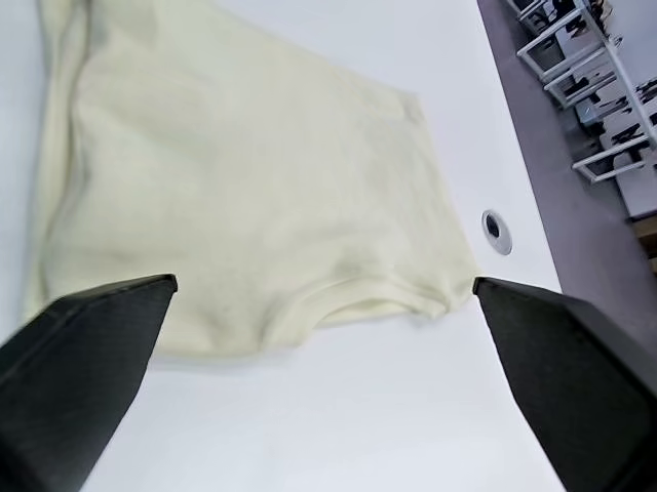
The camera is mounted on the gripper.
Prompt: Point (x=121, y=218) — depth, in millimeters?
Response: About 145 mm

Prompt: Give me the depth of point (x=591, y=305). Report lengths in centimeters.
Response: About 6.4 cm

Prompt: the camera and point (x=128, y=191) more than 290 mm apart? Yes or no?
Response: No

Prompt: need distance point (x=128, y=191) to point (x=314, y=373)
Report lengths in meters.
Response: About 0.137 m

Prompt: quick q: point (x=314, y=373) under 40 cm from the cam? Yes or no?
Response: Yes

